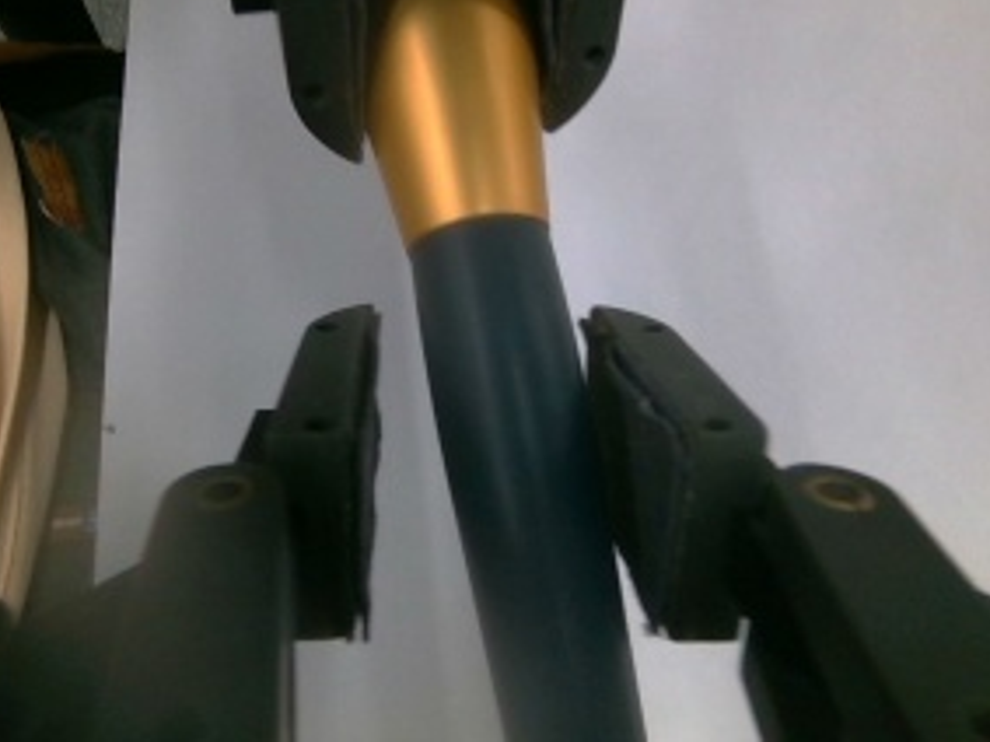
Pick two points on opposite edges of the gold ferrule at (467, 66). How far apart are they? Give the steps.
Actual span ≈ 2.0 cm
Edge pixels: (372, 74), (532, 62)
Apparent span = √((532 - 372)² + (74 - 62)²) = 160 px
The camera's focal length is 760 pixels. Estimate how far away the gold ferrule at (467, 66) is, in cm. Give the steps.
Depth = focal length × actual span / apparent span = 760 × 2.0 / 160 = 9.5 cm
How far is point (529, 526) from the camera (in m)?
0.08
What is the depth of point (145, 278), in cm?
19.3
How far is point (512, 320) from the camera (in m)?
0.08
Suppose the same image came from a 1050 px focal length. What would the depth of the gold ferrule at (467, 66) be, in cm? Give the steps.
Depth = focal length × actual span / apparent span = 1050 × 2.0 / 160 = 13.1 cm
